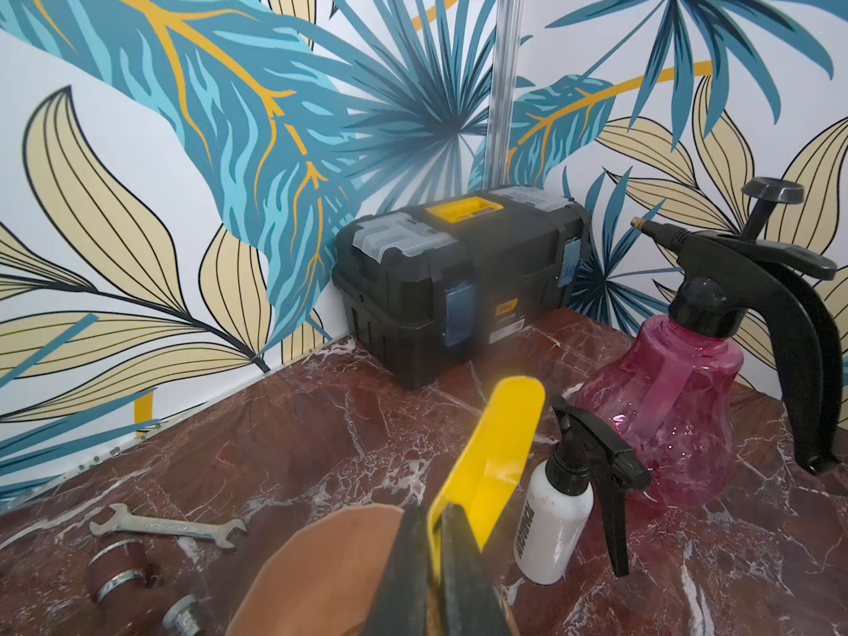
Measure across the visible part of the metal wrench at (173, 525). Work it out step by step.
Actual span ≈ 12.6 cm
Edge pixels: (107, 519), (232, 531)
Span in the image = √((232 - 107)² + (531 - 519)²) = 126 px
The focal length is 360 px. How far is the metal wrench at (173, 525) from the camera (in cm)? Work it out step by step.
Depth = focal length × actual span / span in the image = 360 × 12.6 / 126 = 36.0 cm
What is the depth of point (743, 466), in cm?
42.2
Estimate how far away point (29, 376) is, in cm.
36.0
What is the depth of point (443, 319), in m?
0.450
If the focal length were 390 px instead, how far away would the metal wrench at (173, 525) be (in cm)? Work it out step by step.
Depth = focal length × actual span / span in the image = 390 × 12.6 / 126 = 39.0 cm
